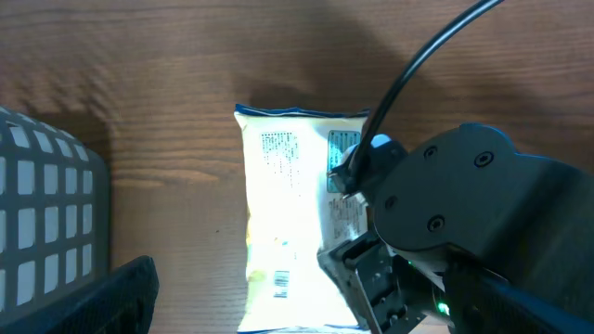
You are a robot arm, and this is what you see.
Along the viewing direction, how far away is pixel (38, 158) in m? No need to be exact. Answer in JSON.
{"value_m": 0.22}
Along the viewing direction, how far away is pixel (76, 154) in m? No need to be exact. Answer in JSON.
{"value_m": 0.26}
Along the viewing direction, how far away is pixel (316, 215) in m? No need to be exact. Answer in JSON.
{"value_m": 0.27}
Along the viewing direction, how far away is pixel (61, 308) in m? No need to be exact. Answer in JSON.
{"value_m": 0.06}
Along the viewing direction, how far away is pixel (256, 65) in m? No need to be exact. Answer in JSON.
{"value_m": 0.33}
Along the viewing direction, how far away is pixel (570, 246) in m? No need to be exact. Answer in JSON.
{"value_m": 0.07}
